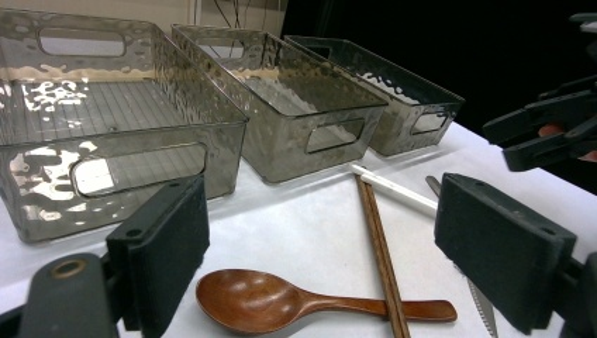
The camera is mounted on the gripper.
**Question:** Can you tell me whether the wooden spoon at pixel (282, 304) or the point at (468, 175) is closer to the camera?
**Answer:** wooden spoon at pixel (282, 304)

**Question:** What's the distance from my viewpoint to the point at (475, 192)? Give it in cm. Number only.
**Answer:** 7.8

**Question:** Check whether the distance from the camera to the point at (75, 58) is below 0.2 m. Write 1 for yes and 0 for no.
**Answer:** 0

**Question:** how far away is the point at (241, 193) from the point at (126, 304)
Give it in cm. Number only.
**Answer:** 21.5

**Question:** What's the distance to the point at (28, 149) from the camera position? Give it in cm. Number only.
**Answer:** 15.9

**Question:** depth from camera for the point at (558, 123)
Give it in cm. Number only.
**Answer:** 29.5

